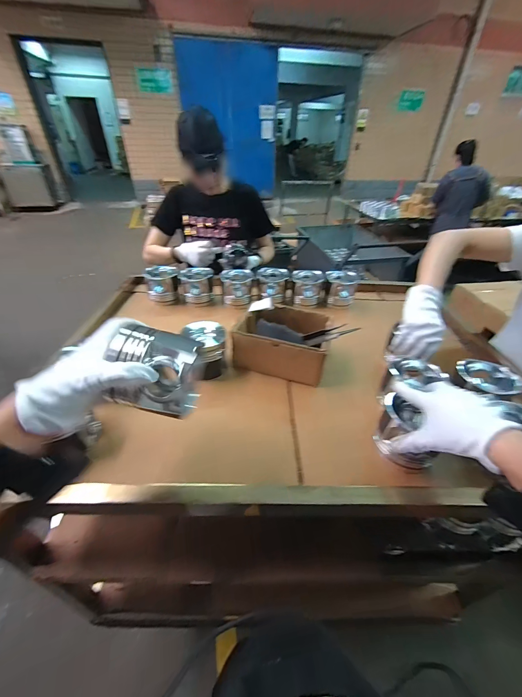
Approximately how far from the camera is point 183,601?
0.759 metres

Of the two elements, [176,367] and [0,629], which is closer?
[176,367]

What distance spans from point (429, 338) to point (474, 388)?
0.119m

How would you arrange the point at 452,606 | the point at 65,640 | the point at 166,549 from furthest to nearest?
the point at 65,640
the point at 452,606
the point at 166,549

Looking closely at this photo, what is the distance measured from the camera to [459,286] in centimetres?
238.0

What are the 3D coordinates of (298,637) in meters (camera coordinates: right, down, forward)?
(0.042, 0.323, 0.316)

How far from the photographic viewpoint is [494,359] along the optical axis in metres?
0.640

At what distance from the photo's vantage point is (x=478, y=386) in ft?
1.603

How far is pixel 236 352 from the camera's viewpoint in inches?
23.78

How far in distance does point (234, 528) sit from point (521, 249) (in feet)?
3.025

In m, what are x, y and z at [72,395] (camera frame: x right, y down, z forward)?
(-0.171, 0.043, 0.257)

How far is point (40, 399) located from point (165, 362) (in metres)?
0.111

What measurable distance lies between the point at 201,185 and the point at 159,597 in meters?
1.290

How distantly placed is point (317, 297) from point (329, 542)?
1.992ft

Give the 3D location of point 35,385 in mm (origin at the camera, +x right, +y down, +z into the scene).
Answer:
(-207, 34, 259)

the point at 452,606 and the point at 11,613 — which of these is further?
the point at 11,613

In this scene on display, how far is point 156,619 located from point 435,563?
0.727 meters

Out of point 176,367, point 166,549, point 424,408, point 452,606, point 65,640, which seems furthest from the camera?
point 65,640

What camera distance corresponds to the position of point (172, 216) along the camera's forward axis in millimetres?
1178

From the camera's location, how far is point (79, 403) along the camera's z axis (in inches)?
10.46

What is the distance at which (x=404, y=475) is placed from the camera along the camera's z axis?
0.430 meters

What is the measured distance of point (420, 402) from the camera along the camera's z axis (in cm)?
40.0

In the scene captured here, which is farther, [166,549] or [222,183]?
[222,183]
